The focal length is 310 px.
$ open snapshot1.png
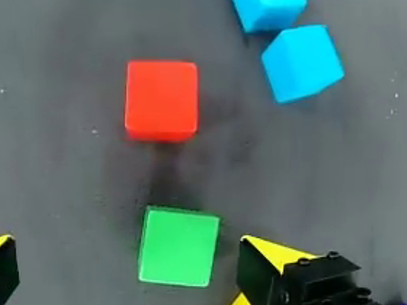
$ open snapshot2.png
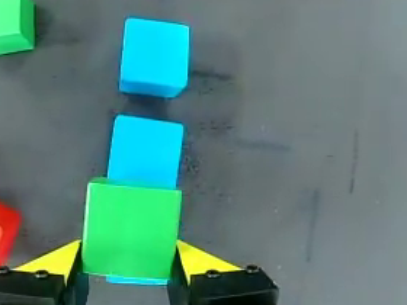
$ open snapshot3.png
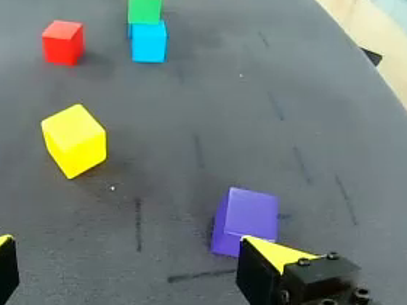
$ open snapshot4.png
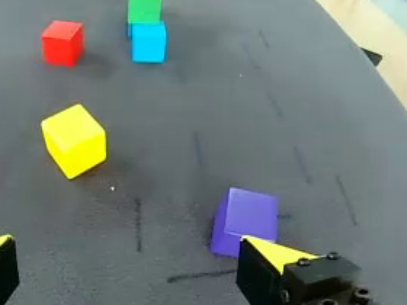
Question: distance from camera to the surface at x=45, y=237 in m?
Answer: Maybe 0.157m.

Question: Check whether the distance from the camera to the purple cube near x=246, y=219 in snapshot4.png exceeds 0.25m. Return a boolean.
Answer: false

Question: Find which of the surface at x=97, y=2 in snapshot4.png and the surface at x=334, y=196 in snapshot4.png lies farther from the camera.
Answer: The surface at x=97, y=2 in snapshot4.png, it's more distant.

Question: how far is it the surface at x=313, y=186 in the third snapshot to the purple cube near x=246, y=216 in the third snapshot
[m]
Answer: It comes to 0.086m.

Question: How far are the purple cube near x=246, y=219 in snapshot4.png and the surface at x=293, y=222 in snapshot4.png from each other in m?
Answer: I'd say 0.057m.

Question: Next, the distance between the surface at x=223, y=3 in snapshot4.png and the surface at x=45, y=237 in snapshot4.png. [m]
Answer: About 0.368m, straight-line.

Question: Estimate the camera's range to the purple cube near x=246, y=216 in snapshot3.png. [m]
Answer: Somewhere near 0.161m.

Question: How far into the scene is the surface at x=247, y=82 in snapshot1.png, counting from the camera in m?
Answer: Depth: 0.160m.

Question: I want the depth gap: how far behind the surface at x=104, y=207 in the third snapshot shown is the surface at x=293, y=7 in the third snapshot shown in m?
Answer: The surface at x=293, y=7 in the third snapshot shown sits 0.256m further back.

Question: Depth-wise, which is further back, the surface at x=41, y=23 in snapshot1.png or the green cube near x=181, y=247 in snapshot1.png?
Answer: Looks like the surface at x=41, y=23 in snapshot1.png.

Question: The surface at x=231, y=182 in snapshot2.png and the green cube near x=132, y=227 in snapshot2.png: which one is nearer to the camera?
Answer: the green cube near x=132, y=227 in snapshot2.png

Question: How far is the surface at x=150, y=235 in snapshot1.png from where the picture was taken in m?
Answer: That's 0.112m.

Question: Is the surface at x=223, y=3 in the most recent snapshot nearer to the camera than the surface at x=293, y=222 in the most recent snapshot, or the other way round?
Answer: It looks like the surface at x=293, y=222 in the most recent snapshot is nearer.

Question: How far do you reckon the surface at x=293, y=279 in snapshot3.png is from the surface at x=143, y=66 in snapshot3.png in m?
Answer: About 0.241m apart.

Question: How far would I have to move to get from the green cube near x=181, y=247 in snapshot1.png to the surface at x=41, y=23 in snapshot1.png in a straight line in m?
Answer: About 0.140m apart.

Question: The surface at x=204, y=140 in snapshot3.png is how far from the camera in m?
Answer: The depth is 0.229m.

